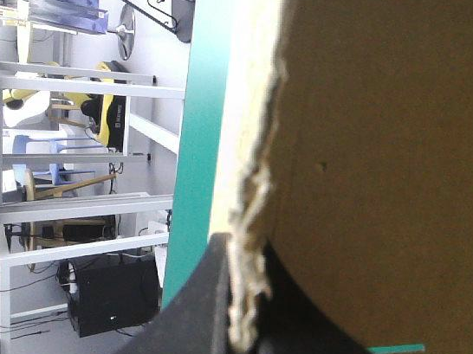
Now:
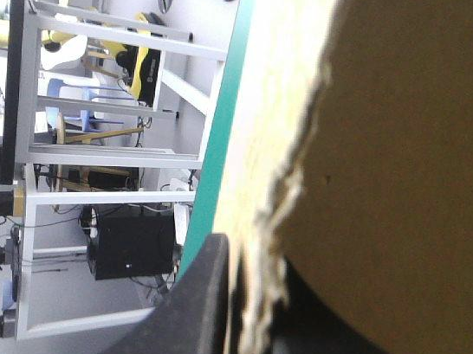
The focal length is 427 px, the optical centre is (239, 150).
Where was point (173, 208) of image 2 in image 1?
[154, 251]
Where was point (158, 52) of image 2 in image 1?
[124, 97]
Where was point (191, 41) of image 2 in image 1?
[154, 83]
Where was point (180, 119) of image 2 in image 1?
[152, 161]
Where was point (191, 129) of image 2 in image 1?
[163, 169]
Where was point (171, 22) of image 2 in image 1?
[134, 67]
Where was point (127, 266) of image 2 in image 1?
[112, 318]
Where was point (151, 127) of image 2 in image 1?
[123, 172]
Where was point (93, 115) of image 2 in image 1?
[62, 167]
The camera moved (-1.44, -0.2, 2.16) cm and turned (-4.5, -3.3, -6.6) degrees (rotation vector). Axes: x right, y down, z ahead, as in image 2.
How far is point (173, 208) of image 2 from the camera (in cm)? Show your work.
Match in image 1: (154, 251)
Lens distortion: small
Corrected for the turn = (154, 251) rotated by (4.5, 3.3, 6.6) degrees = (171, 207)
Parallax in x = 171 - 173 = -2 px, too small to triangulate
Estimated depth ≈ 243.9 cm
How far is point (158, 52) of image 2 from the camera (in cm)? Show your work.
Match in image 1: (124, 97)
Lens distortion: small
Corrected for the turn = (124, 97) rotated by (4.5, 3.3, 6.6) degrees = (157, 52)
Parallax in x = 157 - 158 = -1 px, too small to triangulate
Estimated depth ≈ 311.7 cm
